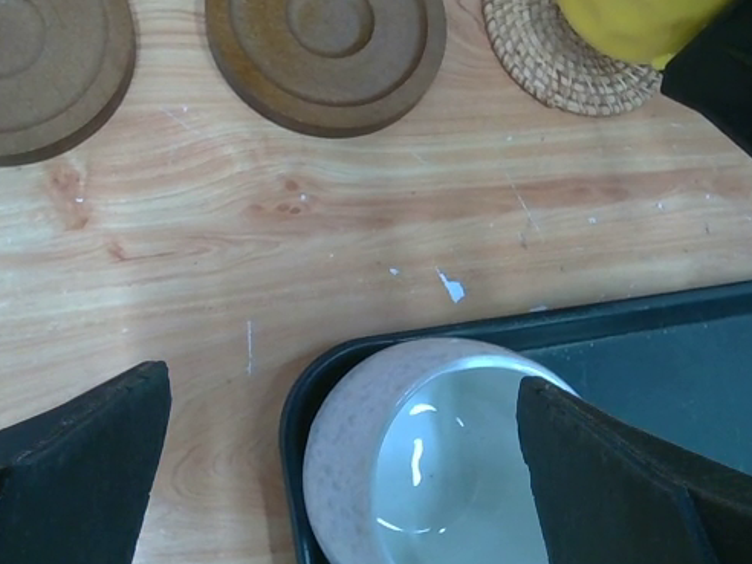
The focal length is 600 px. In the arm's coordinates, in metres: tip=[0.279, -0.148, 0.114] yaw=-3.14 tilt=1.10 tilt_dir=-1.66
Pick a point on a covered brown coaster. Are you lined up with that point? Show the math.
Covered brown coaster: pixel (326, 29)
Where the gripper would land if lowered vertically: (303, 404)
Gap right in the image ~ 0.004 m
Gap up in the image ~ 0.167 m
Image right, in the arm's axes = (cos(yaw), sin(yaw)) = (cos(-3.14), sin(-3.14)) = (-1.000, -0.002)
Image up, in the arm's axes = (-sin(yaw), cos(yaw)) = (0.002, -1.000)
Move = gap right * image right + gap up * image up = 0.004 * (-1.000, -0.002) + 0.167 * (0.002, -1.000) = (-0.004, -0.167) m
Goal = tip + move = (0.279, -0.148) + (-0.004, -0.167) = (0.275, -0.315) m
Distance to move = sqrt((-0.004)**2 + (-0.167)**2) = 0.167 m
Lined up (within 0.02 m)? 0.167 >= 0.02, so no
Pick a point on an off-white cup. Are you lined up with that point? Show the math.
Off-white cup: pixel (418, 488)
Where the gripper would land if lowered vertically: (303, 404)
Gap right in the image ~ 0.049 m
Gap up in the image ~ -0.032 m
Image right, in the arm's axes = (cos(yaw), sin(yaw)) = (cos(-3.14), sin(-3.14)) = (-1.000, -0.002)
Image up, in the arm's axes = (-sin(yaw), cos(yaw)) = (0.002, -1.000)
Move = gap right * image right + gap up * image up = 0.049 * (-1.000, -0.002) + (-0.032) * (0.002, -1.000) = (-0.049, 0.032) m
Goal = tip + move = (0.279, -0.148) + (-0.049, 0.032) = (0.230, -0.116) m
Distance to move = sqrt((-0.049)**2 + 0.032**2) = 0.059 m
Lined up (within 0.02 m)? 0.059 >= 0.02, so no
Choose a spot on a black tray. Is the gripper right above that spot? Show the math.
Black tray: pixel (709, 367)
Where the gripper would land if lowered vertically: (303, 404)
Gap right in the image ~ 0.198 m
Gap up in the image ~ 0.025 m
Image right, in the arm's axes = (cos(yaw), sin(yaw)) = (cos(-3.14), sin(-3.14)) = (-1.000, -0.002)
Image up, in the arm's axes = (-sin(yaw), cos(yaw)) = (0.002, -1.000)
Move = gap right * image right + gap up * image up = 0.198 * (-1.000, -0.002) + 0.025 * (0.002, -1.000) = (-0.198, -0.025) m
Goal = tip + move = (0.279, -0.148) + (-0.198, -0.025) = (0.081, -0.173) m
Distance to move = sqrt((-0.198)**2 + (-0.025)**2) = 0.200 m
Lined up (within 0.02 m)? 0.200 >= 0.02, so no
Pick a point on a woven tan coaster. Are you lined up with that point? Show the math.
Woven tan coaster: pixel (554, 64)
Where the gripper would land if lowered vertically: (303, 404)
Gap right in the image ~ 0.116 m
Gap up in the image ~ 0.168 m
Image right, in the arm's axes = (cos(yaw), sin(yaw)) = (cos(-3.14), sin(-3.14)) = (-1.000, -0.002)
Image up, in the arm's axes = (-sin(yaw), cos(yaw)) = (0.002, -1.000)
Move = gap right * image right + gap up * image up = 0.116 * (-1.000, -0.002) + 0.168 * (0.002, -1.000) = (-0.116, -0.168) m
Goal = tip + move = (0.279, -0.148) + (-0.116, -0.168) = (0.163, -0.316) m
Distance to move = sqrt((-0.116)**2 + (-0.168)**2) = 0.204 m
Lined up (within 0.02 m)? 0.204 >= 0.02, so no
